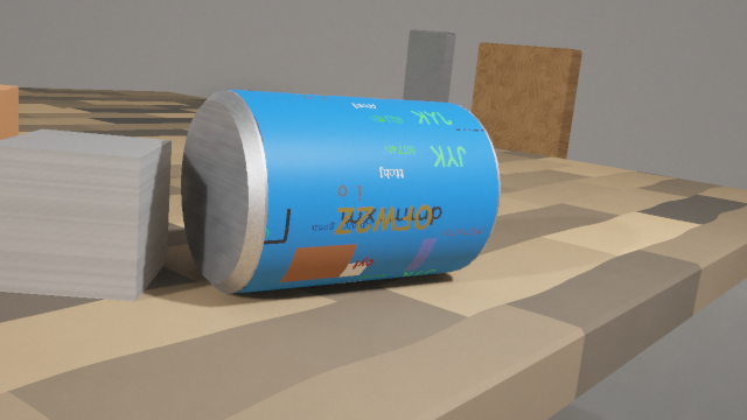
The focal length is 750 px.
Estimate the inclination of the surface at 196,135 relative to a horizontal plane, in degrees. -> 90
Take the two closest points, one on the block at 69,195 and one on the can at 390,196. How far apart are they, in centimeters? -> 0.5
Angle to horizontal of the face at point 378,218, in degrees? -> 86
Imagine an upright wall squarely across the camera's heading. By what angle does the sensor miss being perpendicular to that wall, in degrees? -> 78
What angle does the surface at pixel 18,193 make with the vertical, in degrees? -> 0
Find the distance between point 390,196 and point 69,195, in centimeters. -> 10.9
